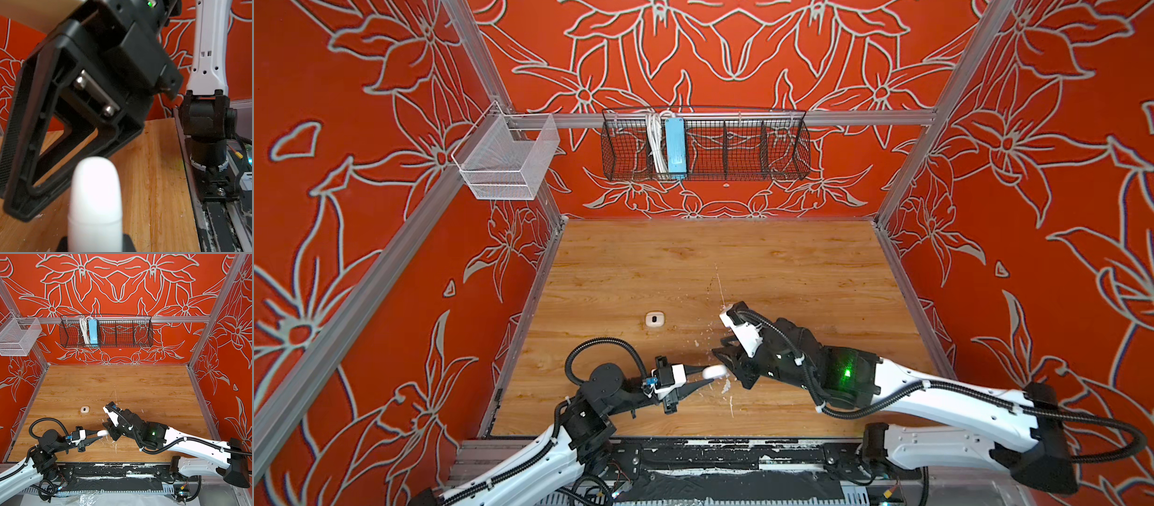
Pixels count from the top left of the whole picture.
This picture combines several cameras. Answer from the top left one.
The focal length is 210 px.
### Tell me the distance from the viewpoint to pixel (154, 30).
145 millimeters

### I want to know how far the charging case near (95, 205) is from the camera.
75 millimeters

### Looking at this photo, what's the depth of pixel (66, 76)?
98 millimeters

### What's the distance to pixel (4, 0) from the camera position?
102 millimeters

